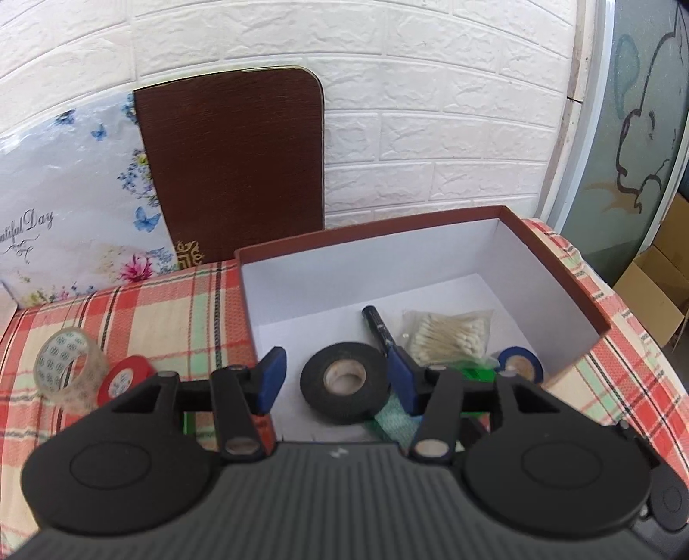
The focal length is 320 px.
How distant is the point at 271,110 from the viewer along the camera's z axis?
313mm

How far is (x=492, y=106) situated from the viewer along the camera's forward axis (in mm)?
404

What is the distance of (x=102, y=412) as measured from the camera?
0.198 ft

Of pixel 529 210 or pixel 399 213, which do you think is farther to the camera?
pixel 529 210

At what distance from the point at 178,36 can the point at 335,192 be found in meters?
0.291

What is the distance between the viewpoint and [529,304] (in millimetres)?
297

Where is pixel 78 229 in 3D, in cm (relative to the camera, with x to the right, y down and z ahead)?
(-32.6, -6.0, 30.8)

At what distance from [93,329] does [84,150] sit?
0.700 feet

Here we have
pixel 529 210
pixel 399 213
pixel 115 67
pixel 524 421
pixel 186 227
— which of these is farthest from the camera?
pixel 529 210

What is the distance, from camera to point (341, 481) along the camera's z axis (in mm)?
50

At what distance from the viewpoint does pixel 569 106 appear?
42.0 cm

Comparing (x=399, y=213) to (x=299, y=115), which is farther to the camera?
(x=399, y=213)

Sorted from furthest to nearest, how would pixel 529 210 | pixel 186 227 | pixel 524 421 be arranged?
pixel 529 210
pixel 186 227
pixel 524 421

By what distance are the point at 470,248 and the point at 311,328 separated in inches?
7.73

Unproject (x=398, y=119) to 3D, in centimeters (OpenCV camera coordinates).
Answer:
(8.4, -21.0, 38.5)

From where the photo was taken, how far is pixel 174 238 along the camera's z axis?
1.211 feet

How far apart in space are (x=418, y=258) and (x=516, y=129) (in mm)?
345

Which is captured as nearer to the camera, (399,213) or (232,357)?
(232,357)

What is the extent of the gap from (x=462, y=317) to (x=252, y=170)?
280mm

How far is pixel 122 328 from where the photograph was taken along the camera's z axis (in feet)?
1.025

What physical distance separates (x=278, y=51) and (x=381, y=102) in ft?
0.479

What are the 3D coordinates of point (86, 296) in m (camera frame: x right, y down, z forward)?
(-0.353, 0.027, 0.353)

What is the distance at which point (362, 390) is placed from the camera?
245 mm
